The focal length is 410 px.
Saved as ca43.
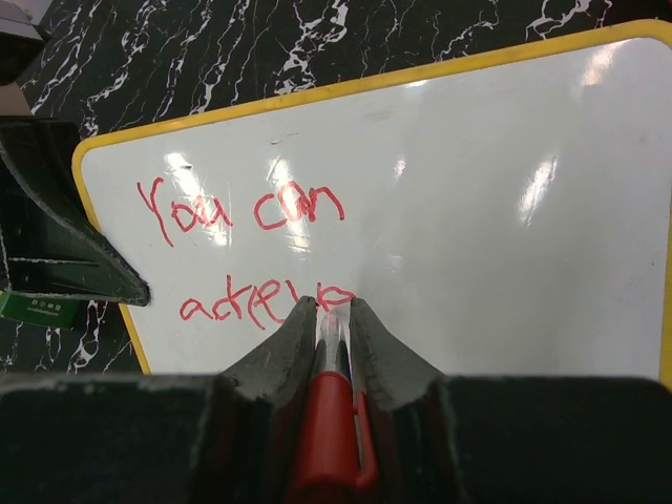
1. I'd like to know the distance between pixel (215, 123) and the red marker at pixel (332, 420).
169 millimeters
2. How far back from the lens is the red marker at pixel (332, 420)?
75 millimeters
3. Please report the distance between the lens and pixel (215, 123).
201 millimeters
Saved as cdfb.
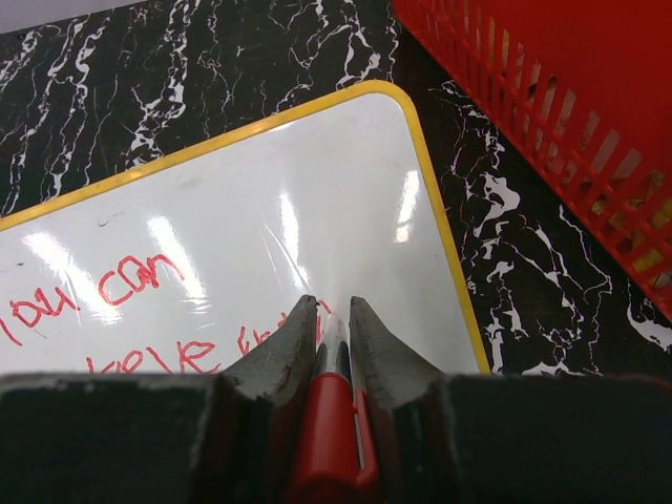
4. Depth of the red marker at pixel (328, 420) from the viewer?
77 millimeters
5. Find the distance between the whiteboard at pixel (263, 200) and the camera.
210 millimeters
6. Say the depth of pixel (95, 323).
228 millimeters
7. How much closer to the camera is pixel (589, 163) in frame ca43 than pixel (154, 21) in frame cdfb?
353 millimeters
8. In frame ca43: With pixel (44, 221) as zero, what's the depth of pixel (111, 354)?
131 millimeters
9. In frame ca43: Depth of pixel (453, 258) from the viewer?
191 millimeters
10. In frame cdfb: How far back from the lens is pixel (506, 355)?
278 millimeters
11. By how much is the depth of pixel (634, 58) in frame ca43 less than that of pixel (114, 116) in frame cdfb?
316 millimeters
